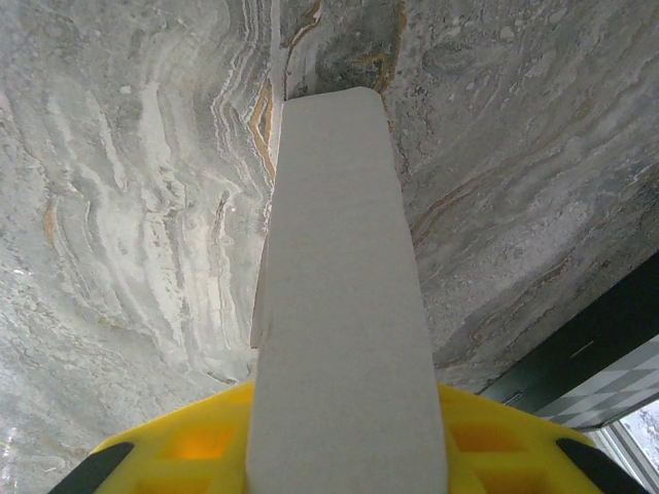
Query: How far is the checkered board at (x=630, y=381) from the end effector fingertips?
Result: 34.7 cm in a straight line.
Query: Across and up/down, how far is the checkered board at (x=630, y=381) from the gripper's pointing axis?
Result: It's 24.1 cm right and 17.0 cm down.
